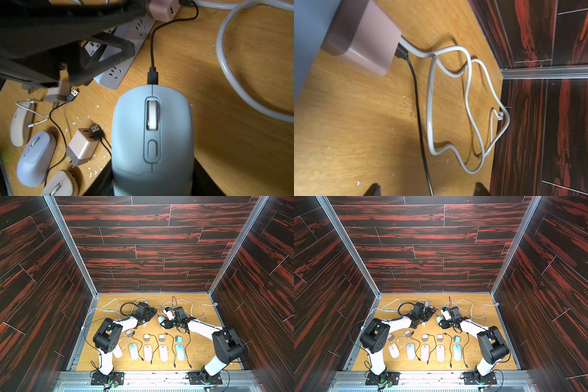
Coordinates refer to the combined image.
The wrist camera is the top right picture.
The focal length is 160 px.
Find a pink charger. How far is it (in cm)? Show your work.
Position in the image: (367, 36)
Edge pixels: (334, 14), (398, 44)
Apparent size = sqrt((398 - 334)**2 + (44 - 14)**2) = 71 px
True size ~ 4.7 cm
Distance from the camera = focal length * true size / apparent size = 160 * 4.7 / 71 = 10.6 cm
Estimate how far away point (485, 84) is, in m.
0.456
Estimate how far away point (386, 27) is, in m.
0.116
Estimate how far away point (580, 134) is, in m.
0.489
